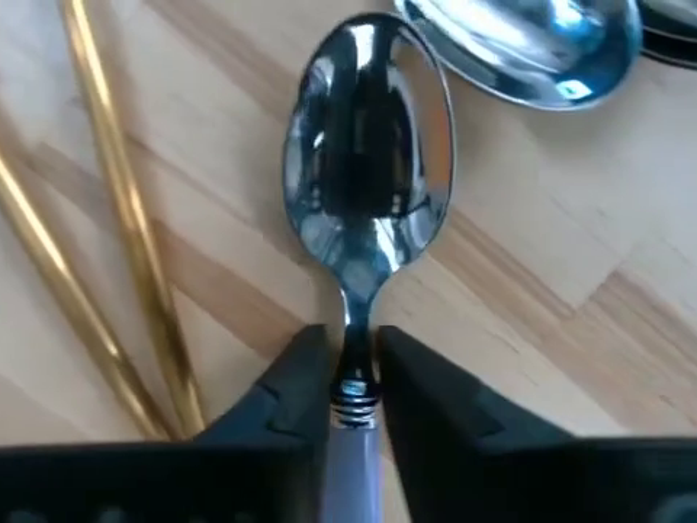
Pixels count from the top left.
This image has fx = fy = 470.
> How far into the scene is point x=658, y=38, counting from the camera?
It's 92 mm away.
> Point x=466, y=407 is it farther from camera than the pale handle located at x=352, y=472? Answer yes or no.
no
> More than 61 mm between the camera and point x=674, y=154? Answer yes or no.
yes
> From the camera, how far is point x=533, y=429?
It's roughly 63 mm from the lens.
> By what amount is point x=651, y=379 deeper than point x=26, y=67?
25 mm behind.
